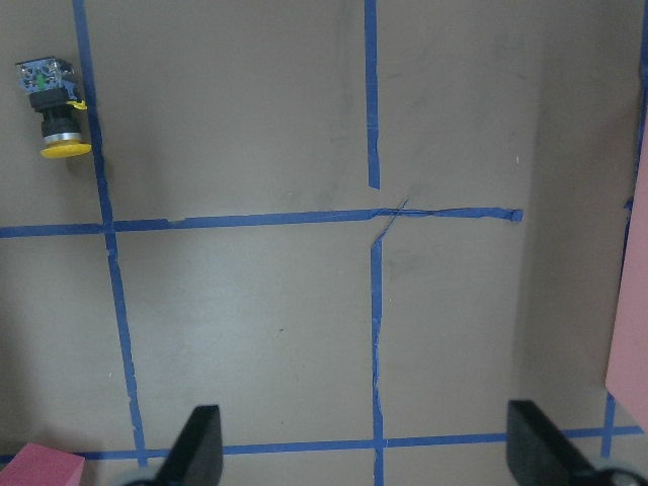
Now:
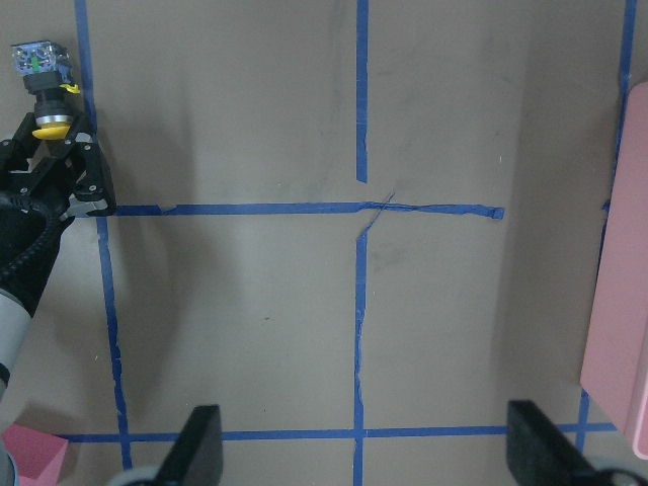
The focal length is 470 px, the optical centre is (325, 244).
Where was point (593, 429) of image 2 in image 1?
[620, 433]
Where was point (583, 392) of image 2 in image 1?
[609, 395]
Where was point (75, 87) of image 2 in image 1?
[82, 103]
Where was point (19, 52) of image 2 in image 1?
[24, 70]
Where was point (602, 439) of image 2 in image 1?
[629, 443]
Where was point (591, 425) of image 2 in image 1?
[618, 429]
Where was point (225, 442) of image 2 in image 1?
[242, 455]
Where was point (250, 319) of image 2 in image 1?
[264, 331]
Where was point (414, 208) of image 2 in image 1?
[429, 212]
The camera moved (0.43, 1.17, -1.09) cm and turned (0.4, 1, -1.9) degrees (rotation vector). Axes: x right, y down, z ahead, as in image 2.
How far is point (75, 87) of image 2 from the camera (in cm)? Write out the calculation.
In image 1: (82, 103)
Lens distortion: small
Corrected for the turn = (82, 103) rotated by (-0.4, -1, 1.9) degrees = (77, 97)
Parallax in y = 97 − 87 = 10 px
Pixels from centre = 97 − 244 = -147 px
Depth = (focal length × move down − pixels from centre × move ahead) ÷ parallax = (470 × 1.17 − (-147) × (-1.09)) ÷ 10 = (549.9 − 160.23) ÷ 10 = 389.67 ÷ 10 = 39.0 cm
